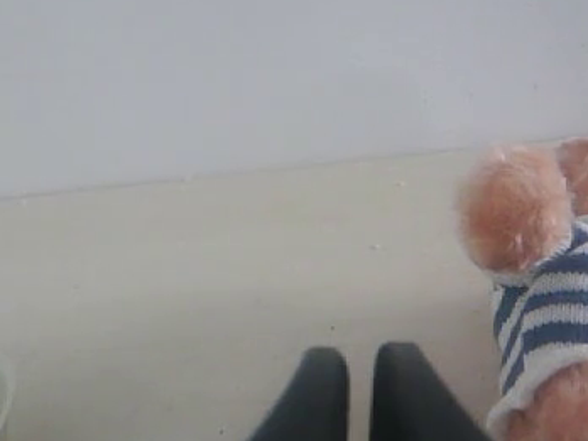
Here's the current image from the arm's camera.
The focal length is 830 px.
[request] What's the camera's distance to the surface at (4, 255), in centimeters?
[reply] Roughly 67.7 cm
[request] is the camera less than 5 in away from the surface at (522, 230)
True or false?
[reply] False
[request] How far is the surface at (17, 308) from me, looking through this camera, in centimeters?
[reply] Roughly 59.7 cm
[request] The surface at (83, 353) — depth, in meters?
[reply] Roughly 0.530 m
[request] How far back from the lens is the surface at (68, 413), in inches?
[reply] Roughly 18.8 in
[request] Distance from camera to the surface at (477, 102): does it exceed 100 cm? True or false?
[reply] False
